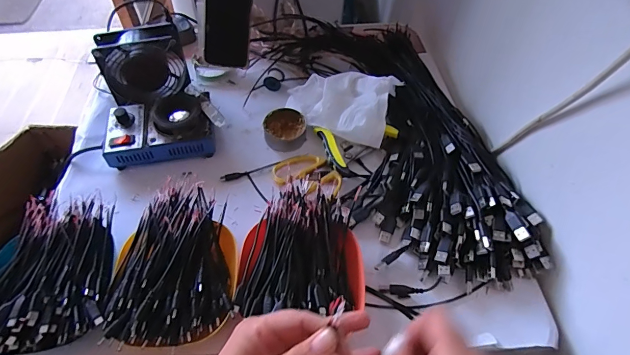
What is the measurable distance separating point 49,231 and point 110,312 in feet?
0.440

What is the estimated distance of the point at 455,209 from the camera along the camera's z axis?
46.9cm

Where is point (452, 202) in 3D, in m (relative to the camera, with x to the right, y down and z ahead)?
(0.164, 0.028, 0.474)

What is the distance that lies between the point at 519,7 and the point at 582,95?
0.167 meters

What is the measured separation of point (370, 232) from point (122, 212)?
1.057 ft

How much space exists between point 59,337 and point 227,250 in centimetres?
18.1

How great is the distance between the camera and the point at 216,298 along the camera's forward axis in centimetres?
40.1

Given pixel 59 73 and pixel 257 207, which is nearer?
pixel 257 207

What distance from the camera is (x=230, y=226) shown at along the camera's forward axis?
1.600 ft

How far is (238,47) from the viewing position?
0.618 m

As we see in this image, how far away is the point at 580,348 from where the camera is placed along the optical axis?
422mm

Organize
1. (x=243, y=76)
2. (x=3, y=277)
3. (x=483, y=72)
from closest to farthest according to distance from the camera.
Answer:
(x=3, y=277), (x=483, y=72), (x=243, y=76)

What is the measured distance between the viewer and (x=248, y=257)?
433 millimetres

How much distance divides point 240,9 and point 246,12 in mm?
11

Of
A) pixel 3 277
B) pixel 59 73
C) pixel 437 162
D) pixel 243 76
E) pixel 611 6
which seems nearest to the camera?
pixel 611 6

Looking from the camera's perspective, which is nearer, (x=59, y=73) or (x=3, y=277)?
(x=3, y=277)

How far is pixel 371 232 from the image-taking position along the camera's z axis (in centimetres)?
48.8

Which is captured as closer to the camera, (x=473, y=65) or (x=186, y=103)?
(x=186, y=103)

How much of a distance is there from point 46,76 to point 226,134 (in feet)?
3.960

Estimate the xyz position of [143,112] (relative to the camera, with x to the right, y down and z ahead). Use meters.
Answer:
(-0.251, -0.095, 0.541)

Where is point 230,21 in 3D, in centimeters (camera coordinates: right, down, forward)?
(-13.9, -25.3, 60.3)

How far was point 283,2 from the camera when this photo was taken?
2.184ft

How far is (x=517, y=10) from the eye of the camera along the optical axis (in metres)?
0.483
